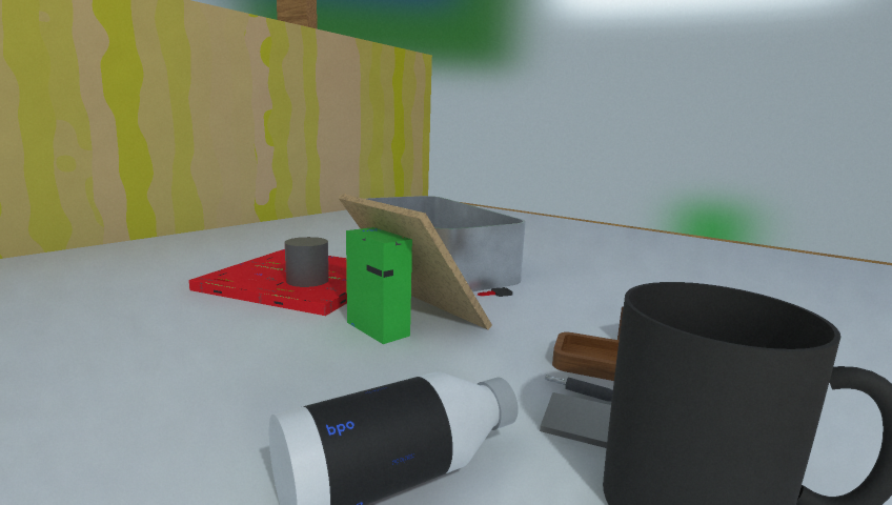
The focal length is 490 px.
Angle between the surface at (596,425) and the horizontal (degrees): 0 deg
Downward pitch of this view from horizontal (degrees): 14 deg
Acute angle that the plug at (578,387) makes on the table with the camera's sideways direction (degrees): 30 deg
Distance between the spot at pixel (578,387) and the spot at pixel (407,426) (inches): 6.9 inches
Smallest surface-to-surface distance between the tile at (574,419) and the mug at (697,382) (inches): 0.3 inches
